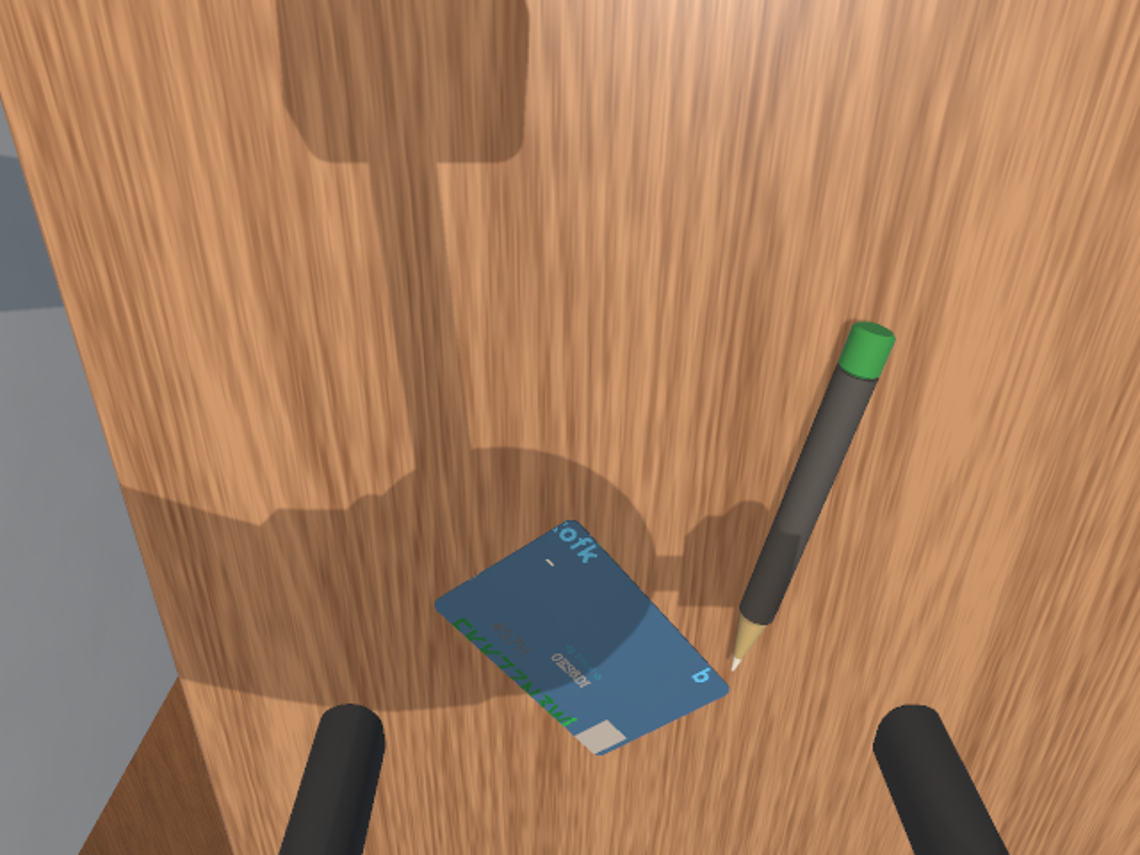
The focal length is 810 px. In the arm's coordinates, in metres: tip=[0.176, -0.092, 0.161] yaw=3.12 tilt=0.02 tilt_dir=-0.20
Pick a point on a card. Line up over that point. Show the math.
Card: pixel (583, 640)
Spot straight below the gripper: (613, 477)
Offset right in the image ≈ -0.008 m
Offset up in the image ≈ -0.060 m
Image right, in the arm's axes = (cos(yaw), sin(yaw)) = (cos(3.12), sin(3.12)) = (-1.000, 0.022)
Image up, in the arm's axes = (-sin(yaw), cos(yaw)) = (-0.022, -1.000)
Move = offset right × image right + offset up × image up = -0.008 × (-1.000, 0.022) + (-0.060) × (-0.022, -1.000) = (0.009, 0.060) m
New position = tip + move = (0.176, -0.092) + (0.009, 0.060) = (0.185, -0.032) m
Distance to move = √(0.009² + 0.060²) = 0.061 m
Lined up before the move (within 0.02 m)? 0.061 ≥ 0.02, so no
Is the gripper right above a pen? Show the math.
Pen: pixel (813, 478)
Spot straight below the gripper: (613, 477)
Offset right in the image ≈ 0.051 m
Offset up in the image ≈ 0.007 m
Image right, in the arm's axes = (cos(yaw), sin(yaw)) = (cos(3.12), sin(3.12)) = (-1.000, 0.022)
Image up, in the arm's axes = (-sin(yaw), cos(yaw)) = (-0.022, -1.000)
Move = offset right × image right + offset up × image up = 0.051 × (-1.000, 0.022) + 0.007 × (-0.022, -1.000) = (-0.051, -0.006) m
New position = tip + move = (0.176, -0.092) + (-0.051, -0.006) = (0.125, -0.098) m
Distance to move = √((-0.051)² + (-0.006)²) = 0.051 m
Lined up (within 0.02 m)? 0.051 ≥ 0.02, so no
